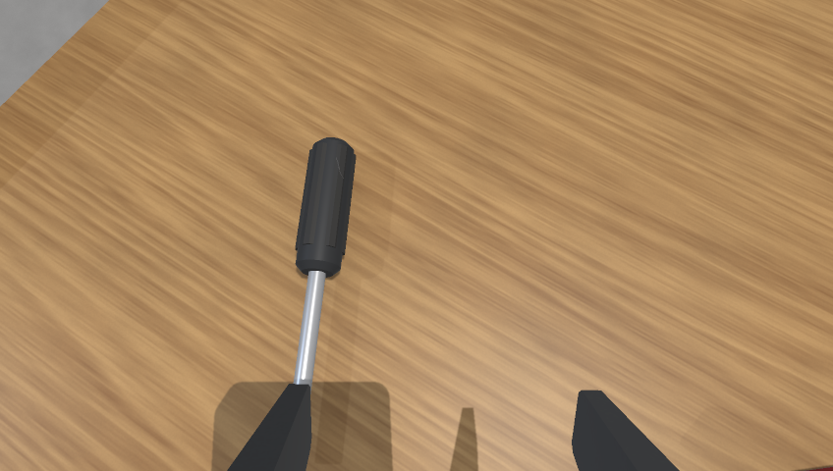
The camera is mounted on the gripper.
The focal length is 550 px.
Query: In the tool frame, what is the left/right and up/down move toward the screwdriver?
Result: Left: 4.6cm; up: 0.6cm.
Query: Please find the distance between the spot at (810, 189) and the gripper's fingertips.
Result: 23.7cm.
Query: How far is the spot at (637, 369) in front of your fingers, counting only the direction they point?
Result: 9.8cm.
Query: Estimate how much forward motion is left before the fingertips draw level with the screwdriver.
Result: 11.9cm.
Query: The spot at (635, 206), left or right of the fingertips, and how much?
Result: Right: 10.0cm.
